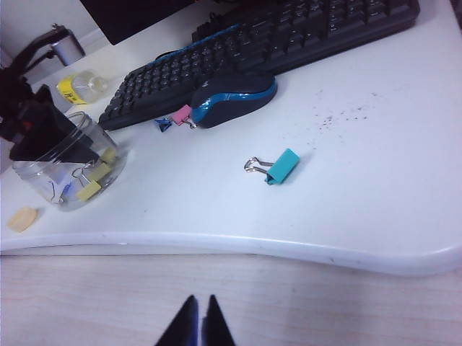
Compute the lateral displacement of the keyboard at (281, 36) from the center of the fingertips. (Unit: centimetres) right 5.5 cm
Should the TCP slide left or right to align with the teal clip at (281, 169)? right
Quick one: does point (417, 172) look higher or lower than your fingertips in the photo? higher
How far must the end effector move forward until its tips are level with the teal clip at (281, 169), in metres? 0.136 m
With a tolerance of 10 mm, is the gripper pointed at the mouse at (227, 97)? no
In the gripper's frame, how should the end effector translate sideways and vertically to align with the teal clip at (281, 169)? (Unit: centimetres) right 3.9 cm, then down 3.7 cm
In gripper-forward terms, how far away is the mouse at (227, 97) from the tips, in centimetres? 25.4 cm
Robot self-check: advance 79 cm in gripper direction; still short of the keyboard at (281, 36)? no
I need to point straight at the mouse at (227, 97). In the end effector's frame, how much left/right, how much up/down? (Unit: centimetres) left 0.4 cm, then down 2.6 cm
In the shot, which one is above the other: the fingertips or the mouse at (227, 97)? the mouse at (227, 97)
